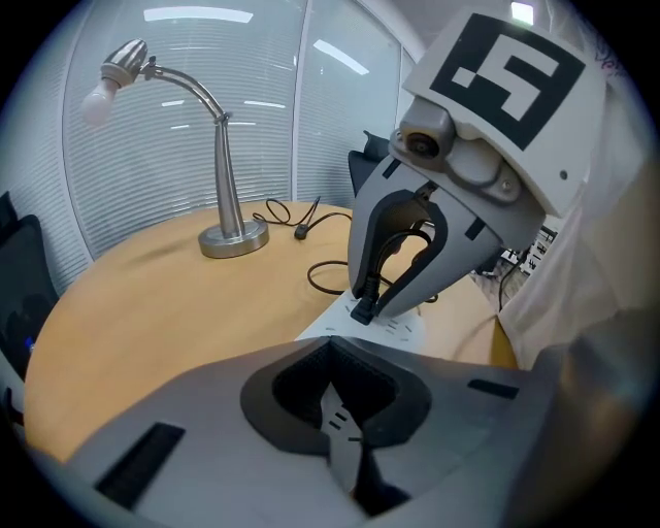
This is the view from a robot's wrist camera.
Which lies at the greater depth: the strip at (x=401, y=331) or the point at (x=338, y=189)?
point at (x=338, y=189)
